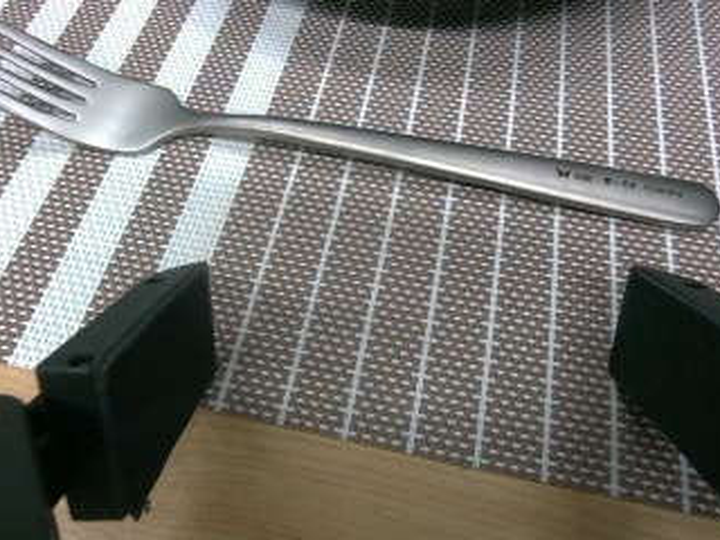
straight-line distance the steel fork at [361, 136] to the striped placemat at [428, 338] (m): 0.052
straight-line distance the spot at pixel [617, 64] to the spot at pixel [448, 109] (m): 0.051
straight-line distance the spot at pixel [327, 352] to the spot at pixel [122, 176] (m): 0.068
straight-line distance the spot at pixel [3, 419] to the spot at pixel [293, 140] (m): 0.085
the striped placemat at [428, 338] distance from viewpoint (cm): 10.2
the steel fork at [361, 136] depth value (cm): 11.9
